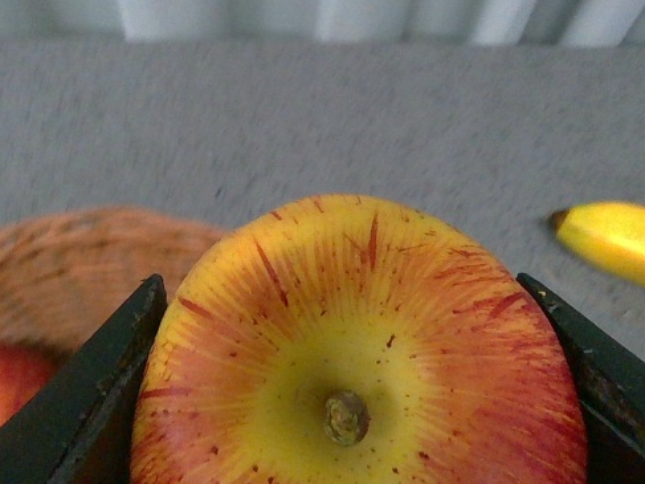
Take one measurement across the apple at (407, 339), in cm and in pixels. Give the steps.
Real size ≈ 5.7 cm
Edge pixels: (156, 339), (556, 339)
Size in the image = 556 − 156 = 400 px
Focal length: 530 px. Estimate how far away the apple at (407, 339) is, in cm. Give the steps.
Depth = focal length × real size / size in the image = 530 × 5.7 / 400 = 7.6 cm
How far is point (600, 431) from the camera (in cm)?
7.1
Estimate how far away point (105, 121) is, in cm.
32.5
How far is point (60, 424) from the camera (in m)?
0.063
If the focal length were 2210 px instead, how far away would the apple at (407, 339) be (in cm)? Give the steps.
Depth = focal length × real size / size in the image = 2210 × 5.7 / 400 = 31.5 cm
